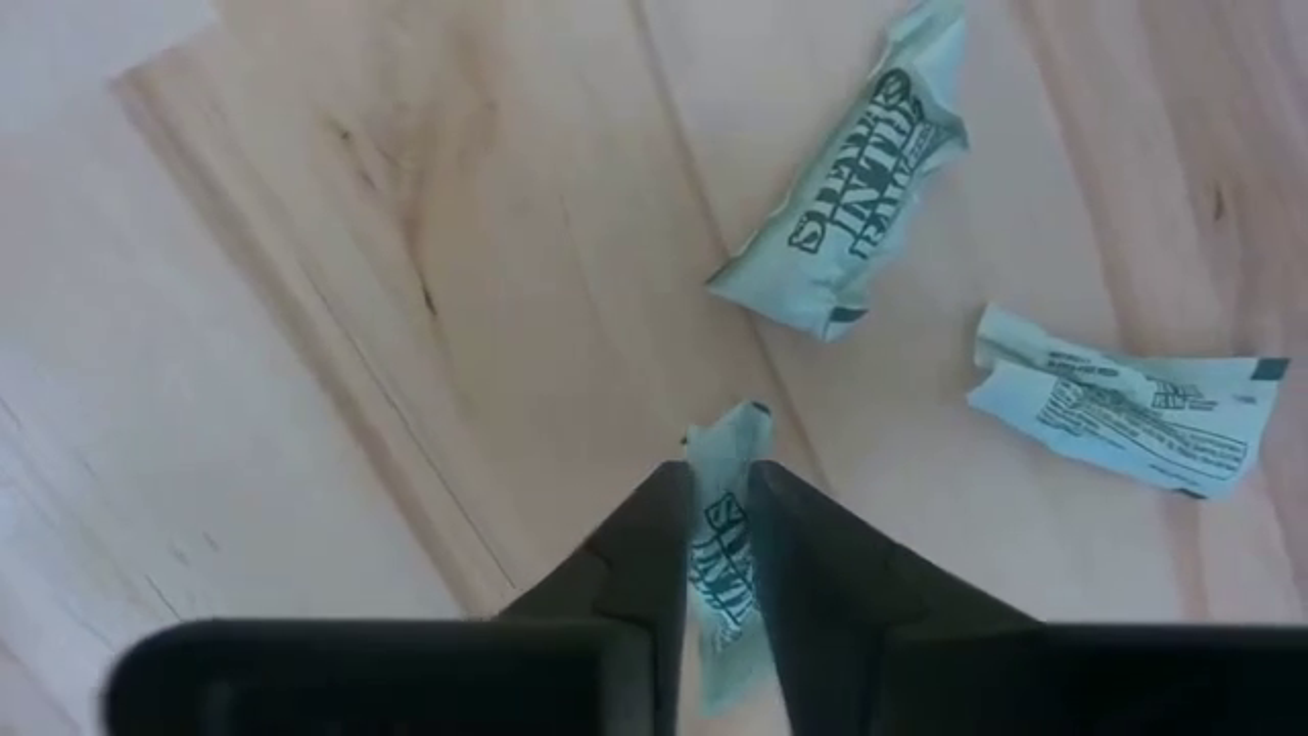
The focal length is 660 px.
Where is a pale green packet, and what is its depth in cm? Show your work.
Location: (828, 238)
Opposite edges: (772, 317), (962, 50)
Span in the image = √((962 − 772)² + (317 − 50)²) = 328 px
Physical span ≈ 5.3 cm
Depth = focal length × physical span ÷ span in the image = 660 × 5.3 ÷ 328 = 10.7 cm
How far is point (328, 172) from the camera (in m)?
0.105
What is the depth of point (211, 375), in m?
0.112
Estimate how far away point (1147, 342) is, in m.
0.121
